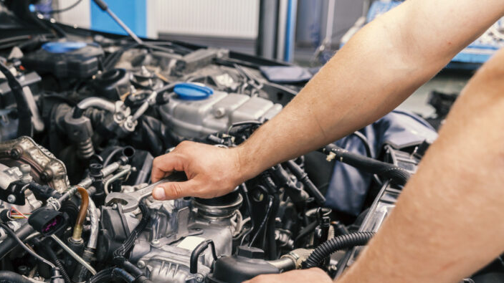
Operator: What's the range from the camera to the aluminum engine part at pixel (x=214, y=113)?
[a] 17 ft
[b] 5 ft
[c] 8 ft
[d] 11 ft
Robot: b
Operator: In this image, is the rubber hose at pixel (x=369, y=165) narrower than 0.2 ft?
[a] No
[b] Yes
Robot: b
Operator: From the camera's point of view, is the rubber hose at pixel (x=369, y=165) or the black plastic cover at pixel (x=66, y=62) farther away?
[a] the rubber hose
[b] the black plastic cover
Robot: b
